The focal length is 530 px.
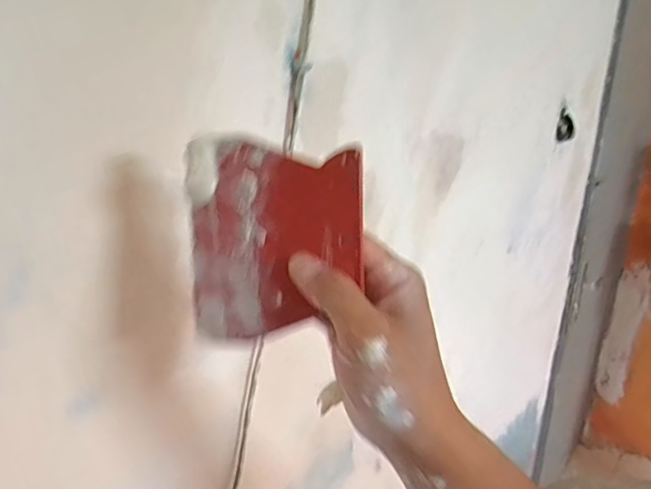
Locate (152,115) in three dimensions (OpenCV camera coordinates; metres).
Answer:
(-0.122, -0.091, 0.370)

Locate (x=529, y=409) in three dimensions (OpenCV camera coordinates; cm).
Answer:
(61.0, 49.5, 158.0)

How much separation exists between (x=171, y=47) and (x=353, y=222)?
0.194 meters

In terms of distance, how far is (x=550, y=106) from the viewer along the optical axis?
112.0 centimetres

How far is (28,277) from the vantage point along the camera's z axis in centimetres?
33.0

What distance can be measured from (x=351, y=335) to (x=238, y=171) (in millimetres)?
118

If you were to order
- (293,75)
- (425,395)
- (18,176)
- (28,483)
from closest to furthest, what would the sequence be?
(425,395), (18,176), (28,483), (293,75)

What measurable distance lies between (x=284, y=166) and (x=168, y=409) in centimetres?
26.7

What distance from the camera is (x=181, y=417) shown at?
0.469 m

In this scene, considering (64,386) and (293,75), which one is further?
(293,75)

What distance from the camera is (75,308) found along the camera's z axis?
36.2 cm

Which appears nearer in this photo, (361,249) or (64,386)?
(361,249)

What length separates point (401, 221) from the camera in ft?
2.299

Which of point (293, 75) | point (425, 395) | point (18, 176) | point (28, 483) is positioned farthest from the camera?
point (293, 75)

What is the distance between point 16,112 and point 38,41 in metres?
0.043

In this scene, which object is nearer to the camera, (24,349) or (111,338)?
(24,349)

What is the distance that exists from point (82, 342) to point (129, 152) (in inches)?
5.46

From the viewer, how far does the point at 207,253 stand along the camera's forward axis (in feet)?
1.047

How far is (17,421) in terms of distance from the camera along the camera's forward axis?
0.350 metres

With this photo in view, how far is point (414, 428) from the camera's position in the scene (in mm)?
275

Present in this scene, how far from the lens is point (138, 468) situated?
0.443 m

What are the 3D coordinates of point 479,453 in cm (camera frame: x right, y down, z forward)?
(8.5, 11.6, 29.2)

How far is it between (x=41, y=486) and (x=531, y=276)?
46.32 inches
